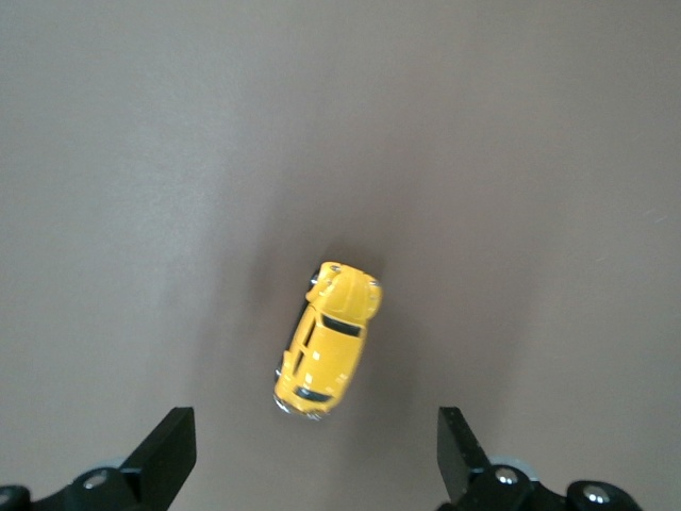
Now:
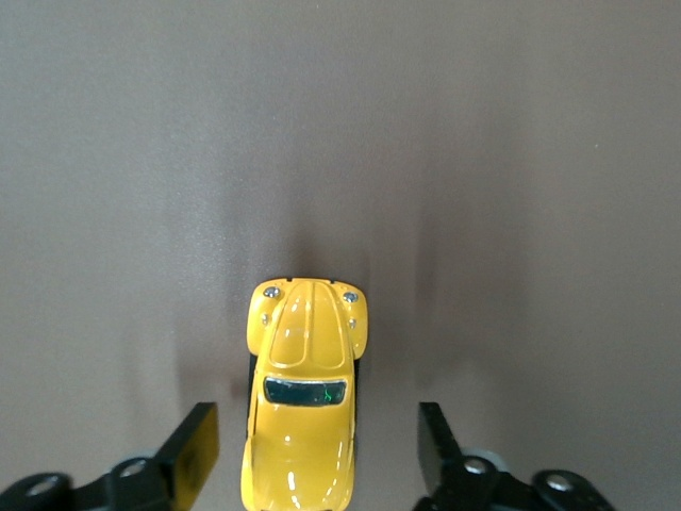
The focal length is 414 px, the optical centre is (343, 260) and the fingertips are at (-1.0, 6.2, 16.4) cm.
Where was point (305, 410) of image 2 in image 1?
[340, 335]
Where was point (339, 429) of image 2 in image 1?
[354, 350]
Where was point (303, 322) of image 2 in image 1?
[348, 290]
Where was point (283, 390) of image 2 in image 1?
[330, 322]
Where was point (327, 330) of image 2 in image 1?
[358, 298]
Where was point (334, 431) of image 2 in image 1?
[352, 350]
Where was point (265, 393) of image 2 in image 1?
[321, 321]
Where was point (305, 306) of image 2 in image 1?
[351, 282]
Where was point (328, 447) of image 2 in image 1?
[345, 358]
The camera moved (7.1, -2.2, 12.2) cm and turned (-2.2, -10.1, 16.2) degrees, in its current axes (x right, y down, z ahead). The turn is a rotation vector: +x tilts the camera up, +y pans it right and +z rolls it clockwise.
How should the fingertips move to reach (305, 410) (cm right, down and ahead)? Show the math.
In image 1: (340, 335)
Lens distortion: small
Corrected for the turn = (340, 335) rotated by (2.2, 10.1, -16.2) degrees = (432, 308)
Shift in x = 432 − 305 = 127 px
Pixels from centre = 432 − 343 = 89 px
Depth = (focal length × move right − pixels from centre × move ahead) / shift = (414 × 7.1 − 89 × 12.2) / 127 = (2939.4 − 1085.8) / 127 = 1853.6 / 127 = 14.6 cm
Right of the camera = (x − centre x) × depth / focal length = (305 − 343) × 14.6 / 414 = -1.3 cm
Down from the camera = (y − centre y) × depth / focal length = (410 − 260) × 14.6 / 414 = 5.3 cm
From the fingertips = (right, down, depth) − fingertips = (-1.3, 5.3, 14.6) − (-1.0, 6.2, 16.4) = (-0.3, -0.9, -1.8) cm
Between the fingers? maybe
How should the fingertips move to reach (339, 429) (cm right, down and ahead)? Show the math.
In image 1: (354, 350)
Lens distortion: small
Corrected for the turn = (354, 350) rotated by (2.2, 10.1, -16.2) degrees = (450, 319)
Shift in x = 450 − 339 = 111 px
Pixels from centre = 450 − 343 = 107 px
Depth = (focal length × move right − pixels from centre × move ahead) / shift = (414 × 7.1 − 107 × 12.2) / 111 = (2939.4 − 1305.4) / 111 = 1634 / 111 = 14.7 cm
Right of the camera = (x − centre x) × depth / focal length = (339 − 343) × 14.7 / 414 = -0.1 cm
Down from the camera = (y − centre y) × depth / focal length = (429 − 260) × 14.7 / 414 = 6.0 cm
From the fingertips = (right, down, depth) − fingertips = (-0.1, 6.0, 14.7) − (-1.0, 6.2, 16.4) = (0.9, -0.2, -1.7) cm
Between the fingers? yes
